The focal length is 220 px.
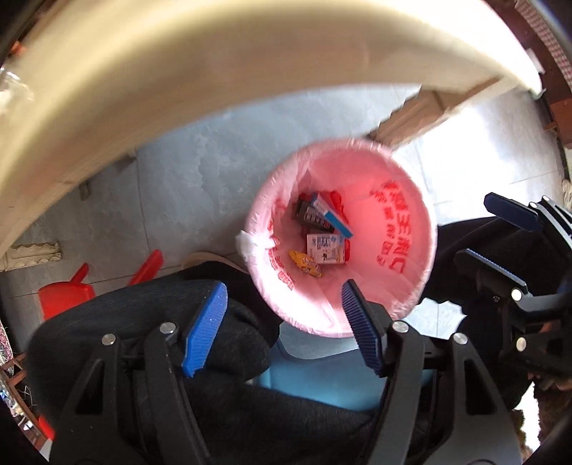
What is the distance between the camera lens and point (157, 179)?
505 millimetres

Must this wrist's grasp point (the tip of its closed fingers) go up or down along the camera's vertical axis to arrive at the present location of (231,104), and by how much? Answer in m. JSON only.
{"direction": "up", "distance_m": 0.123}

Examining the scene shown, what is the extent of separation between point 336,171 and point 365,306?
0.860ft

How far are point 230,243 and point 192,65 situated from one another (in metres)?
0.469

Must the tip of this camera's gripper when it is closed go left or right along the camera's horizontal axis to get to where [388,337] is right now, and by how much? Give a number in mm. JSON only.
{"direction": "right", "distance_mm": 41}

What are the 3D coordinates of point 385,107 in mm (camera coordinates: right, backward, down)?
(298, -535, -366)

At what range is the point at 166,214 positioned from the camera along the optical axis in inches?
20.11

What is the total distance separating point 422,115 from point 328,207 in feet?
0.858

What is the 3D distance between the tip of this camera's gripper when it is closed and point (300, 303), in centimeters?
19.5

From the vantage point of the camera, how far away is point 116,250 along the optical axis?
1.654 feet

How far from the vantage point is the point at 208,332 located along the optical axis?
0.306 feet

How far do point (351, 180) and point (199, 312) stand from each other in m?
0.327

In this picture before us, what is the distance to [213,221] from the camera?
0.520 m

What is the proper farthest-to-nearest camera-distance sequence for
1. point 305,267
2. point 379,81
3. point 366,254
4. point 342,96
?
point 342,96 > point 305,267 > point 366,254 > point 379,81

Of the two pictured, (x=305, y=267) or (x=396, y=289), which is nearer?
(x=396, y=289)

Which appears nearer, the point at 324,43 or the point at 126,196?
the point at 324,43

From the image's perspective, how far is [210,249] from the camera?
1.715ft

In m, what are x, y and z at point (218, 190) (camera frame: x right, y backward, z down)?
(-0.166, -0.517, -0.097)

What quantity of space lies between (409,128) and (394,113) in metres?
0.056

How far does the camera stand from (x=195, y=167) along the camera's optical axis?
511 millimetres

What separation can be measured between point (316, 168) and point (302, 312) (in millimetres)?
200

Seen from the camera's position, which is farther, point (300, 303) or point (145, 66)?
point (300, 303)

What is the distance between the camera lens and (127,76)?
0.065 m

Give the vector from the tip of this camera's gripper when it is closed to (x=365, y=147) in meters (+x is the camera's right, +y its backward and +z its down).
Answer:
(0.101, -0.124, -0.139)

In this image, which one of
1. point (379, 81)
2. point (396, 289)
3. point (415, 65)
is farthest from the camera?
point (396, 289)

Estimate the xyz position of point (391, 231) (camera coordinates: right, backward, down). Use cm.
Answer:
(18.3, -34.9, 0.4)

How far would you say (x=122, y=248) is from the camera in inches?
19.89
